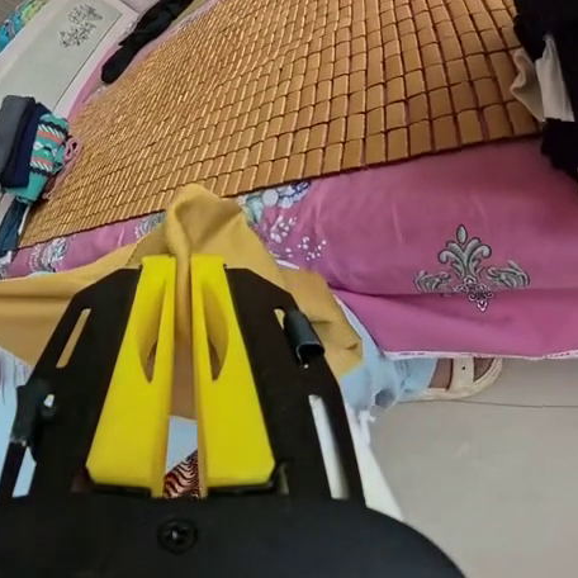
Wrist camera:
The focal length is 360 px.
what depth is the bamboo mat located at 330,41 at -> 44.6cm.
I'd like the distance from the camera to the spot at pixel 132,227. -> 54.2cm.
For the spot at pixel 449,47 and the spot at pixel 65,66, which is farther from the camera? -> The spot at pixel 65,66.
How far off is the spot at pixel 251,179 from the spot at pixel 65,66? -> 179.1cm.
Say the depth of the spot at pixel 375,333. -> 38.0cm.
